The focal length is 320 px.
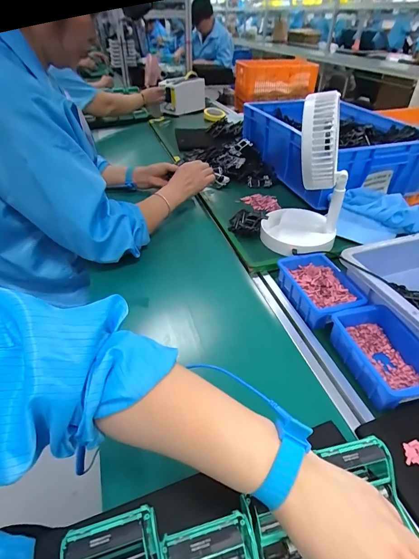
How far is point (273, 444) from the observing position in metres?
0.256

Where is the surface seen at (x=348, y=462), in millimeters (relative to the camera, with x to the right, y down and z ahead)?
(132, 173, 304)

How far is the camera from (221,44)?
1762 millimetres

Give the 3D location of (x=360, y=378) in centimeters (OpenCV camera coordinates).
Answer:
(20.9, 13.6, 44.3)

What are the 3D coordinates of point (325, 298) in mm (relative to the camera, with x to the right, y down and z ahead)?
(196, 32, 542)

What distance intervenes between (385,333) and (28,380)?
1.582 ft

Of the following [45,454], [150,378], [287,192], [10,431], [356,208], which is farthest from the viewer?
[287,192]

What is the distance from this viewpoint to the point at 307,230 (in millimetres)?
685

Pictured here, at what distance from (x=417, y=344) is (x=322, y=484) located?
30.0 cm

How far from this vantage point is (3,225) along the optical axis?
0.612 m

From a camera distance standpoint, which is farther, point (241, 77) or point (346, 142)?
point (241, 77)

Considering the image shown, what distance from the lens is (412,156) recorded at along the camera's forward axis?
71.6 centimetres

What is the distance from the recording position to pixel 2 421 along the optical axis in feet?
0.715

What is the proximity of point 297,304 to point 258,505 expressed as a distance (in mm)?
331

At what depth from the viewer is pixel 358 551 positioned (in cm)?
22.8

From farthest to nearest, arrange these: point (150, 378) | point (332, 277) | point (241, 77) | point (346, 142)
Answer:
point (241, 77)
point (346, 142)
point (332, 277)
point (150, 378)

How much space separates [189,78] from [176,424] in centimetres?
132.2

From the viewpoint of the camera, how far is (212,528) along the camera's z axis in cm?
26.5

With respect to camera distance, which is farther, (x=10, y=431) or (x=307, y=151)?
(x=307, y=151)

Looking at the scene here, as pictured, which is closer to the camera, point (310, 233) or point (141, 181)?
point (310, 233)

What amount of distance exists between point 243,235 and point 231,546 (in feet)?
1.752

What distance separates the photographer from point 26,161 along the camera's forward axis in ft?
1.680

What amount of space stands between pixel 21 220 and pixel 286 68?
197.6 centimetres
